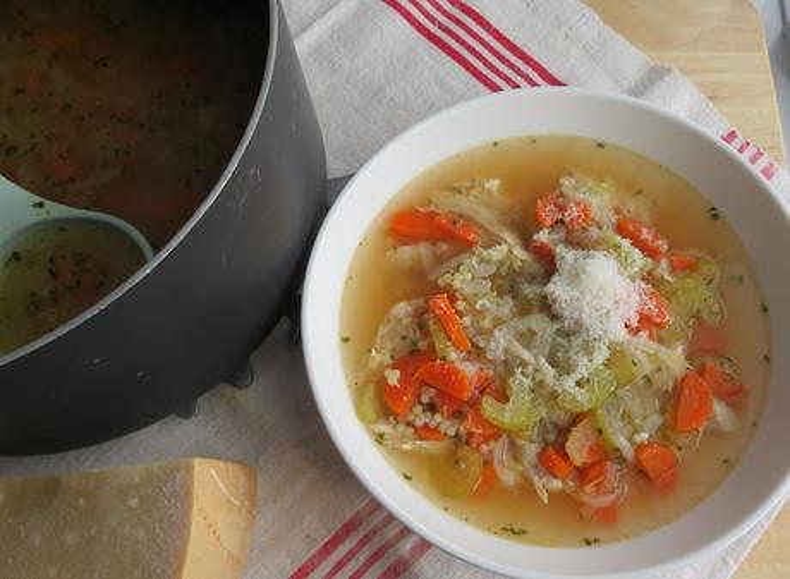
Input: How far is the celery piece at (514, 406) from me, looking through this camera?
Output: 488 mm.
Input: How much does the diced carrot at (431, 227) measure along its longest side?
Output: 33 mm.
Input: Quick check: width of the celery piece at (514, 406)?
Output: 19 mm.
Input: Work out how far the grated parmesan cheese at (593, 294) is from the camera's viewpoint.
Output: 488 mm.
